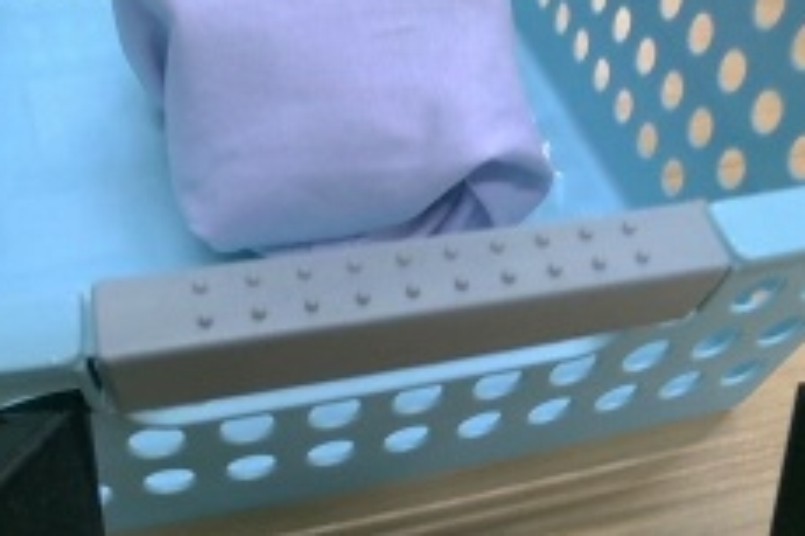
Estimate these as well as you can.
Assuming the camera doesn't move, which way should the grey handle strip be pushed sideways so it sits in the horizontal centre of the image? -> right
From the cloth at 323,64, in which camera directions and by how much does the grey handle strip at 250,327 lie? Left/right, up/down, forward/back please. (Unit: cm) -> left 1, then down 6, then back 7
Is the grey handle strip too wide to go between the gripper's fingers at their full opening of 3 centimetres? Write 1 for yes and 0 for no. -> 0
